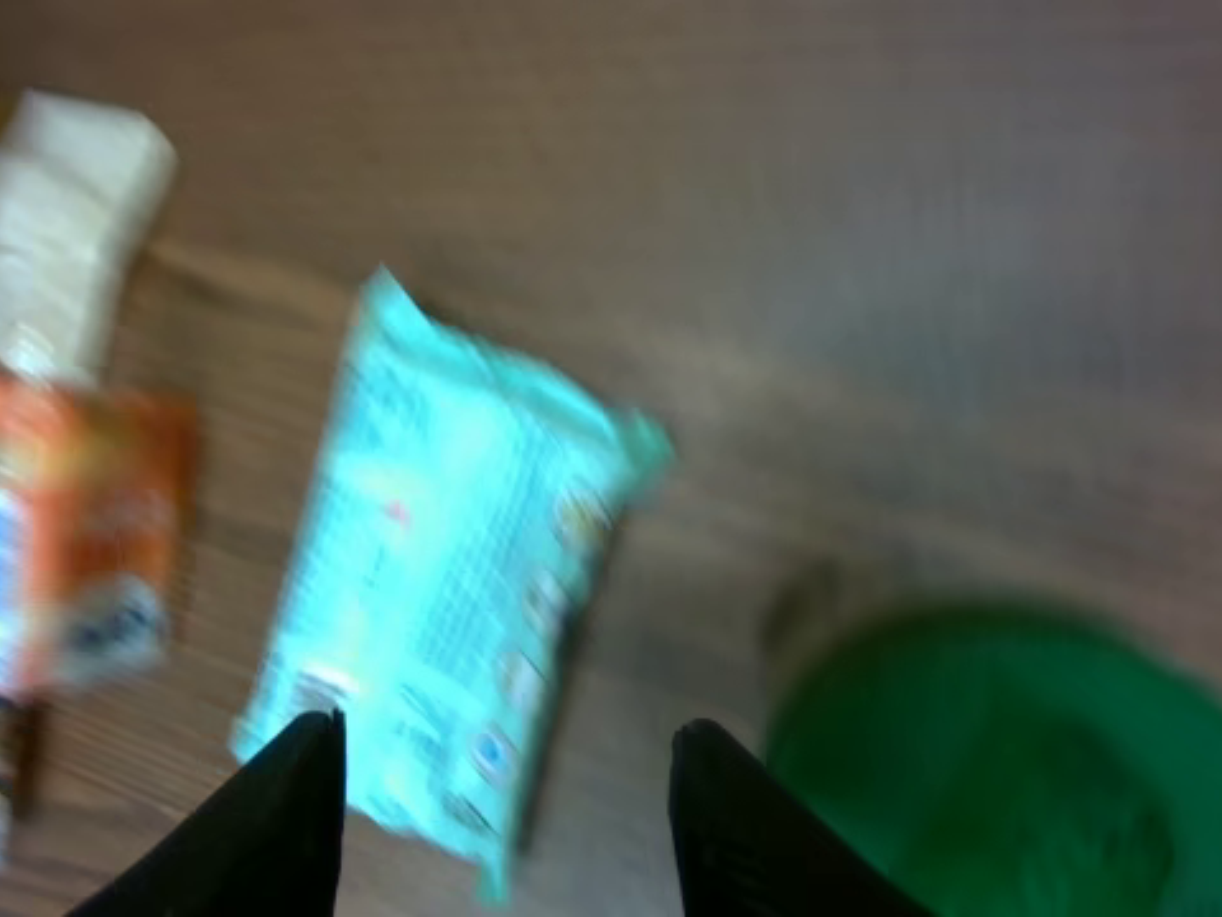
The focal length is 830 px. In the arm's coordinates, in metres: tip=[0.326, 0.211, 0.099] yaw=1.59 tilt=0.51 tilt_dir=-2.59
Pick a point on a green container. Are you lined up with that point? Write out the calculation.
Green container: at (1022, 765)
Going straight down, the gripper lands at: (637, 604)
Error right in the picture: about 0.081 m
Error up in the picture: about -0.030 m
Picture right, in the arm's axes = (cos(yaw), sin(yaw)) = (cos(1.59), sin(1.59)) = (-0.019, 1.000)
Picture up, in the arm's axes = (-sin(yaw), cos(yaw)) = (-1.000, -0.019)
Move = error right * picture right + error up * picture up = 0.081 * (-0.019, 1.000) + (-0.030) * (-1.000, -0.019) = (0.028, 0.082) m
Goal = tip + move = (0.326, 0.211) + (0.028, 0.082) = (0.354, 0.293) m
Distance to move = sqrt(0.028^2 + 0.082^2) = 0.087 m
Lined up (within 0.02 m)? 0.087 >= 0.02, so no
